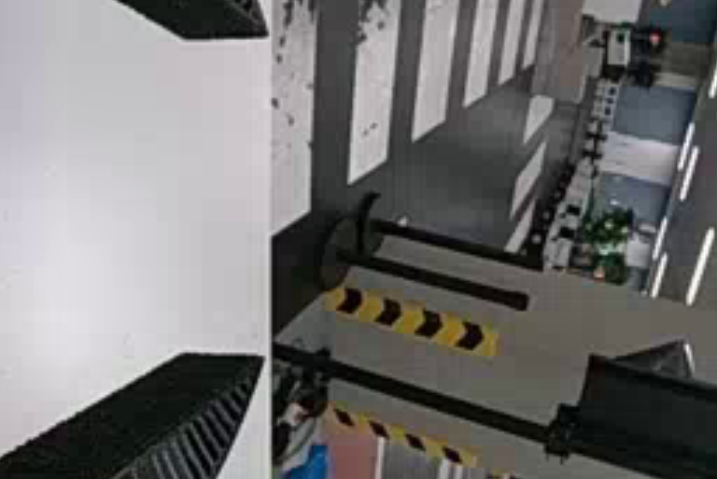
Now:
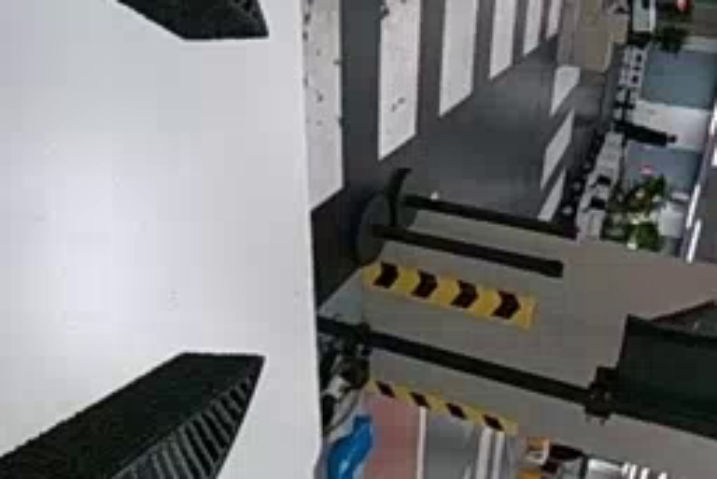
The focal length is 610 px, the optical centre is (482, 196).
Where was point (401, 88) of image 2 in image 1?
[375, 113]
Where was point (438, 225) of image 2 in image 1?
[404, 252]
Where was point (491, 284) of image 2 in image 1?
[455, 314]
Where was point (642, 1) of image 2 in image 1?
[617, 35]
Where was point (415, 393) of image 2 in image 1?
[374, 422]
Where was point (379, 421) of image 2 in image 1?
[335, 450]
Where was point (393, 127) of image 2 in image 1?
[364, 151]
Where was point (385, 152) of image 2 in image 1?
[354, 176]
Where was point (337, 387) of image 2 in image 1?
[293, 415]
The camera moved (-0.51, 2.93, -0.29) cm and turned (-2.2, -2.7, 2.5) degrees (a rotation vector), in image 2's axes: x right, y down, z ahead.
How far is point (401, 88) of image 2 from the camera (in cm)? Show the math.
Same point in image 1: (375, 113)
Lens distortion: small
Corrected for the turn = (375, 113) rotated by (2.2, 2.7, -2.5) degrees = (400, 94)
Disparity in y = 94 - 88 = 6 px, too small to triangulate
Depth by eye ≈ 280.5 cm
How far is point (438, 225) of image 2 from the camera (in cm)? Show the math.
Same point in image 1: (404, 252)
Lens distortion: small
Corrected for the turn = (404, 252) rotated by (2.2, 2.7, -2.5) degrees = (435, 231)
Disparity in y = 231 - 225 = 6 px, too small to triangulate
Depth by eye ≈ 337.7 cm
